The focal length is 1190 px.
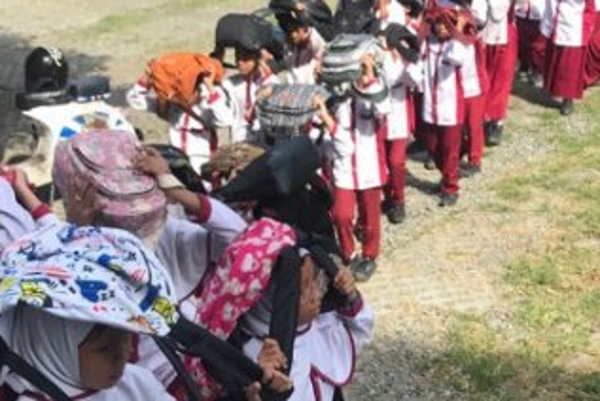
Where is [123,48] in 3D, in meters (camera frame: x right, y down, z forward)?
(-1.80, -1.57, 12.77)

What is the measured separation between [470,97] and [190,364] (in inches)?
223

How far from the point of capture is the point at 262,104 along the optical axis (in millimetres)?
6417

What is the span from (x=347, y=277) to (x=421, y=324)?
2.99 meters

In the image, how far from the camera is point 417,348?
20.8 feet

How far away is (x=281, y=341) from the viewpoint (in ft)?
10.8

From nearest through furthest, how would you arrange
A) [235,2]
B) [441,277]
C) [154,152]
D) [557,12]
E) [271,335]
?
[271,335] → [154,152] → [441,277] → [557,12] → [235,2]

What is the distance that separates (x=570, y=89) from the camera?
10.2m

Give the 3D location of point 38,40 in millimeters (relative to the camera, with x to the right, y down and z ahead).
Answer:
(-2777, -1706, 13386)

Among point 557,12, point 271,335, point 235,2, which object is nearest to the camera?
point 271,335

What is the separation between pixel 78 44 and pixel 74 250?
10.7 metres

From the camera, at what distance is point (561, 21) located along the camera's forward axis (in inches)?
393

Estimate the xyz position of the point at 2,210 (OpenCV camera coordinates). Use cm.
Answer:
(-104, 4, 438)

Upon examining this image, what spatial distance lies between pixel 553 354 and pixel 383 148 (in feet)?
6.05

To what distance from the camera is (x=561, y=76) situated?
1023 centimetres

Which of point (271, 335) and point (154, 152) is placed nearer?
point (271, 335)

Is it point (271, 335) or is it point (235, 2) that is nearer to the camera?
point (271, 335)

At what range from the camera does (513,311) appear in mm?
6729

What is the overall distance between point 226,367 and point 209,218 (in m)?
1.11

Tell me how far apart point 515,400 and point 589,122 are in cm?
488

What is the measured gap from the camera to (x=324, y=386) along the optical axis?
3707 millimetres

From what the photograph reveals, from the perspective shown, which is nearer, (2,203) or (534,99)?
(2,203)

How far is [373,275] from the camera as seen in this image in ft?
24.1
